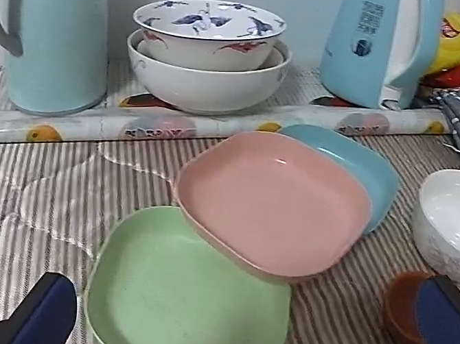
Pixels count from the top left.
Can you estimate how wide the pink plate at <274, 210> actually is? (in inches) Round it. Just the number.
6
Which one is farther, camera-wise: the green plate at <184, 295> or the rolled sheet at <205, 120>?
rolled sheet
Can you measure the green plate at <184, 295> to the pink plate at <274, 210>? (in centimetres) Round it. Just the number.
10
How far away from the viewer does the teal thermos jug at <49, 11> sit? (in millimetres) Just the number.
378
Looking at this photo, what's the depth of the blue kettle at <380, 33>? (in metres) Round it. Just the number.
0.50
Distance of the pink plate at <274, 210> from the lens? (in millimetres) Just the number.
350
